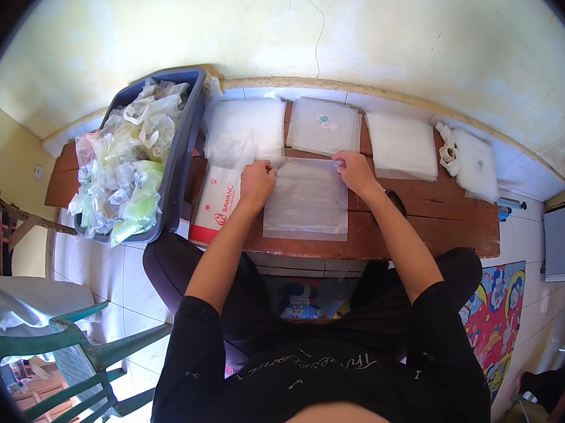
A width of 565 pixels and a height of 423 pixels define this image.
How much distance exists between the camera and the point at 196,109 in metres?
0.550

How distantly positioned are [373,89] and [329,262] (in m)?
0.613

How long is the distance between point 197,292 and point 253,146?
38.0cm

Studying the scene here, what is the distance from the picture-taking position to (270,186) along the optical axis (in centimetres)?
46.7

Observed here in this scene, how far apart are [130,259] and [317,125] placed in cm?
94.9

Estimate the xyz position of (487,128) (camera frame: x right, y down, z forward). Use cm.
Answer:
(77.0, -33.2, 49.4)

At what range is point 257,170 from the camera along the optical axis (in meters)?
0.453

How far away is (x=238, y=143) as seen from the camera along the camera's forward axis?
0.546m

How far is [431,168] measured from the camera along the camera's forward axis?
0.502 m

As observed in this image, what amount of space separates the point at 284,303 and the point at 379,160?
579 mm

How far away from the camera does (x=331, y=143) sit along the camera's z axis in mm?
541

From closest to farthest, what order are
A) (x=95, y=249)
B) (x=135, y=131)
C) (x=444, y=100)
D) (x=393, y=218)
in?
(x=393, y=218) → (x=135, y=131) → (x=444, y=100) → (x=95, y=249)

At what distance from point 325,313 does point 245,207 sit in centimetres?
52.8

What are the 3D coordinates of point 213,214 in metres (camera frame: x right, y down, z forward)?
(-0.166, 0.006, 0.504)

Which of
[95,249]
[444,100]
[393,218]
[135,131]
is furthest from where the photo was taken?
[95,249]

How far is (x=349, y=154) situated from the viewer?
45.6 cm

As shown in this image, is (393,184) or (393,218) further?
(393,184)

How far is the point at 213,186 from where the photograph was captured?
515mm

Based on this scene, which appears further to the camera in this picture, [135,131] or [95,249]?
[95,249]

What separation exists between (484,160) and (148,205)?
995 mm

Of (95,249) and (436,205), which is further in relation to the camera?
(95,249)

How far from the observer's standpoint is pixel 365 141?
0.535 m

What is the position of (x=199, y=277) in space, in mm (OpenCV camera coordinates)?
(-142, 110, 337)
